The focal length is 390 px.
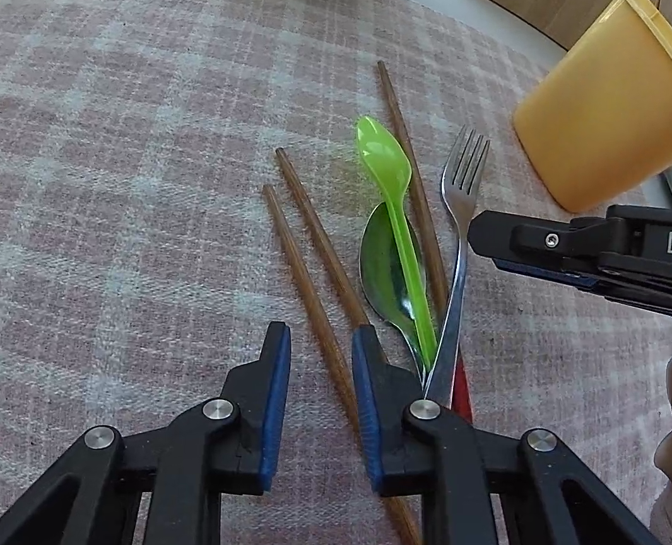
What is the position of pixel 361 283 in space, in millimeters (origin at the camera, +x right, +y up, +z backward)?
(10, -4, -160)

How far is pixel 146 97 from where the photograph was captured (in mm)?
150

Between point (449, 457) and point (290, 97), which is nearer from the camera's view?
point (449, 457)

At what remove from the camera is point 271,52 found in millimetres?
186

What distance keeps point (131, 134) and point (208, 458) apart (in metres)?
0.137

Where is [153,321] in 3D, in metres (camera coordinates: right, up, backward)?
(-0.064, -0.018, -0.126)

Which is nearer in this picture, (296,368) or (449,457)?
(449,457)

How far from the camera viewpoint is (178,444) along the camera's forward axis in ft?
0.225

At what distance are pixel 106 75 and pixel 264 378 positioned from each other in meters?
0.159

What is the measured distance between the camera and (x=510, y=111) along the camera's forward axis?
0.257 meters

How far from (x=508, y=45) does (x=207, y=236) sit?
35.0 centimetres

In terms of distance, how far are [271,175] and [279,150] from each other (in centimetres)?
1.2

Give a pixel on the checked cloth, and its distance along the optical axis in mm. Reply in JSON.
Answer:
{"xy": [33, 142], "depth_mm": 123}

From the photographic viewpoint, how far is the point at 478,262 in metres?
0.192

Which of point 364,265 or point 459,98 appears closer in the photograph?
point 364,265

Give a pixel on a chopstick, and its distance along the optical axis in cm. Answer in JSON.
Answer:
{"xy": [324, 242], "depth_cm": 15.7}

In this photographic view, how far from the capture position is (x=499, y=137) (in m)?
0.238

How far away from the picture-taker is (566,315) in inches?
8.21

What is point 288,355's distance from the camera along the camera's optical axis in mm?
112
